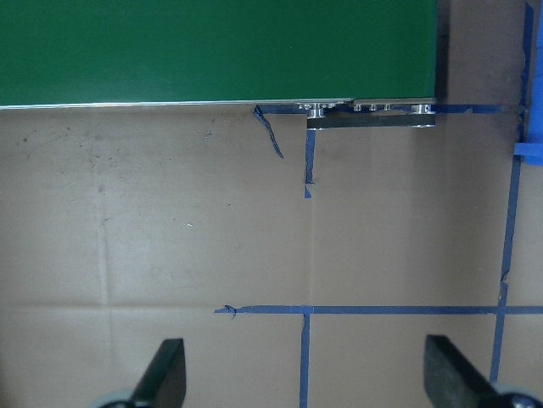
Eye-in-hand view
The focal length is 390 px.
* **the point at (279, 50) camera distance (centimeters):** 37
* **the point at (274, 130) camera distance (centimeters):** 45
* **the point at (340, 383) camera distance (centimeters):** 50
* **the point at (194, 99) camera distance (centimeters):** 38
